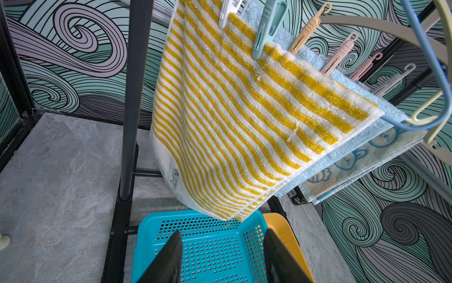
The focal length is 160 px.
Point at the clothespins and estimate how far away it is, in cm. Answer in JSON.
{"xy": [267, 26], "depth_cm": 17.2}
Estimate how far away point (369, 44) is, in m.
0.665
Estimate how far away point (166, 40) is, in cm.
30.8
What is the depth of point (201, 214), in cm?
41.0
